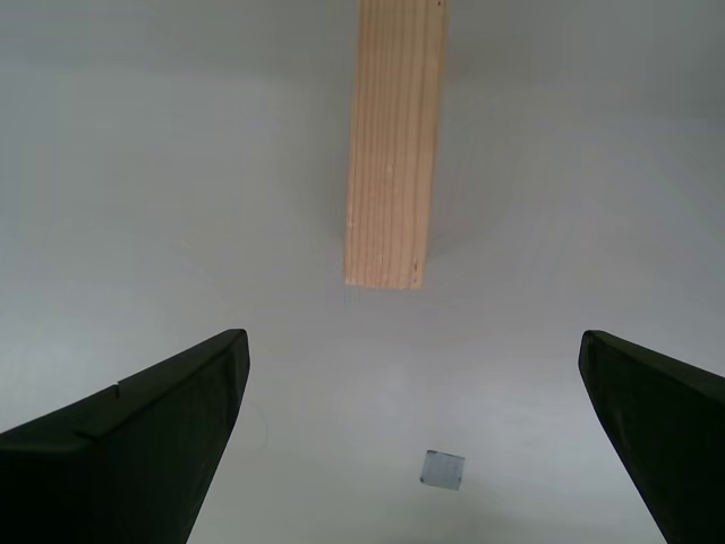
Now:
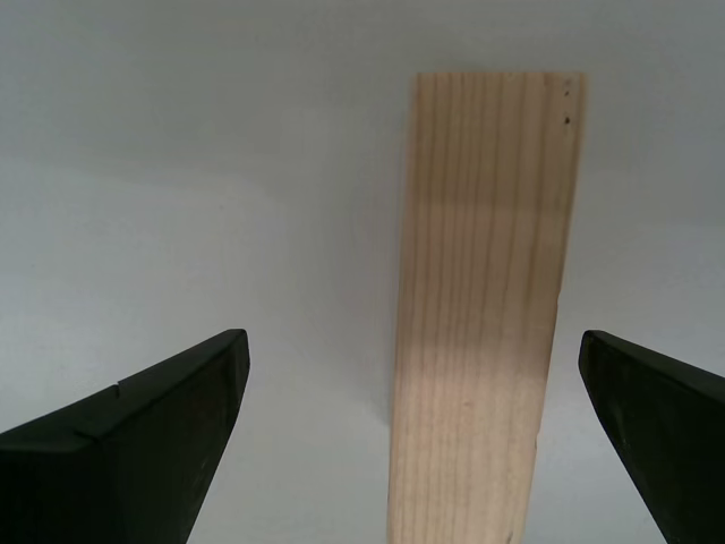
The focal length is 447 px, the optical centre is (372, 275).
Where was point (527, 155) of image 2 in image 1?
[417, 23]
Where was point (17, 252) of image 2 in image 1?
[106, 134]
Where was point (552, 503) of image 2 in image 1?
[474, 318]
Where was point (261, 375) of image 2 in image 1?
[268, 220]
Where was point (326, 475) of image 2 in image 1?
[312, 298]
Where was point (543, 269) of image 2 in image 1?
[428, 89]
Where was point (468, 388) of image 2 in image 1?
[389, 165]
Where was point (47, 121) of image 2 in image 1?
[132, 43]
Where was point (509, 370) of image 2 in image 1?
[412, 152]
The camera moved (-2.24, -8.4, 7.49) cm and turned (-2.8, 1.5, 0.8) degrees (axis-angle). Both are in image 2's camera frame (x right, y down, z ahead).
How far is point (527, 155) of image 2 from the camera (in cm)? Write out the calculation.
Same point in image 1: (417, 23)
Lens distortion: small
Corrected for the turn = (417, 23) rotated by (2.8, -1.5, -0.8) degrees = (403, -7)
Parallax in y = -7 - 155 = -162 px
Pixels from centre = -7 - 275 = -282 px
Depth = (focal length * move down - pixels from centre * move ahead) / parallax = (447 * (-8.4) - (-282) * 7.49) / (-162) = (-3754.8 - (-2112.18)) / (-162) = -1642.62 / (-162) = 10.1 cm
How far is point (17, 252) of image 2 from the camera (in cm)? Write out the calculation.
Same point in image 1: (106, 134)
Lens distortion: small
Corrected for the turn = (106, 134) rotated by (2.8, -1.5, -0.8) degrees = (83, 111)
Parallax in y = 111 - 252 = -141 px
Pixels from centre = 111 - 275 = -164 px
Depth = (focal length * move down - pixels from centre * move ahead) / parallax = (447 * (-8.4) - (-164) * 7.49) / (-141) = (-3754.8 - (-1228.36)) / (-141) = -2526.44 / (-141) = 17.9 cm
